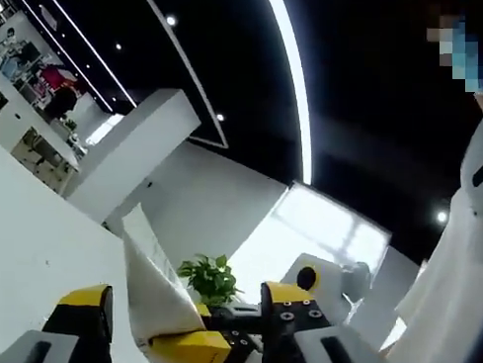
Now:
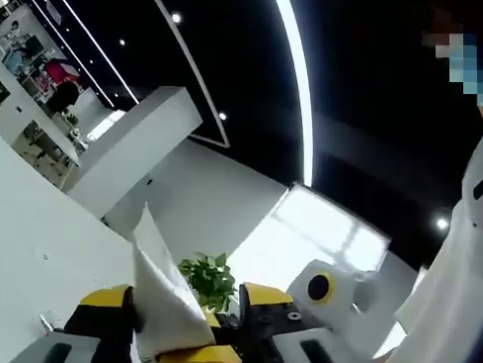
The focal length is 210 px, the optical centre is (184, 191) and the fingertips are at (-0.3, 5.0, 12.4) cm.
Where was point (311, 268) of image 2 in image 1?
[300, 261]
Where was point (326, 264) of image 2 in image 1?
[316, 260]
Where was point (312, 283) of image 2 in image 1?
[300, 275]
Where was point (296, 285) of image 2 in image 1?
[288, 278]
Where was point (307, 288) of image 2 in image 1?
[296, 280]
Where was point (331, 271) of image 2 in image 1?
[318, 263]
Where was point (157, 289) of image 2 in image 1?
[146, 276]
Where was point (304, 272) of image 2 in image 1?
[294, 265]
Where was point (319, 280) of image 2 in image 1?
[307, 272]
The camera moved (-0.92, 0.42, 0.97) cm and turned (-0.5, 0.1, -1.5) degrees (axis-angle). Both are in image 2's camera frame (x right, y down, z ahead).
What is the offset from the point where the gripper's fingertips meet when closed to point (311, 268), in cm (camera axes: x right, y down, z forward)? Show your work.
Match in image 1: (300, 261)
Lens distortion: too large to triangulate
Estimated depth ≈ 15.3 cm
Right of the camera ≈ 11.4 cm
Down from the camera ≈ 6.9 cm
From the fingertips = (right, down, depth) - fingertips = (11.4, 6.9, 15.3) - (-0.3, 5.0, 12.4) = (11.7, 1.9, 2.9) cm
Would the fingertips close on that exact spot? no
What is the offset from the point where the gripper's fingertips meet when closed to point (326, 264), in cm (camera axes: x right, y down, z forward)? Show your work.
Match in image 1: (316, 260)
Lens distortion: too large to triangulate
Estimated depth ≈ 14.5 cm
Right of the camera ≈ 12.5 cm
Down from the camera ≈ 6.4 cm
From the fingertips = (right, down, depth) - fingertips = (12.5, 6.4, 14.5) - (-0.3, 5.0, 12.4) = (12.8, 1.4, 2.1) cm
Would the fingertips close on that exact spot? no
